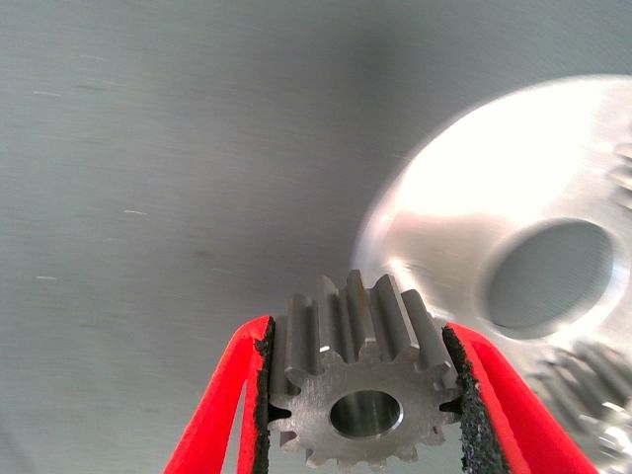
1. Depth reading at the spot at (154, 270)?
About 132 mm
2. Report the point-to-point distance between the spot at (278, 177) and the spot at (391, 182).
About 36 mm
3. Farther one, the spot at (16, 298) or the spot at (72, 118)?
The spot at (16, 298)
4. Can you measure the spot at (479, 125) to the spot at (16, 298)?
About 165 mm
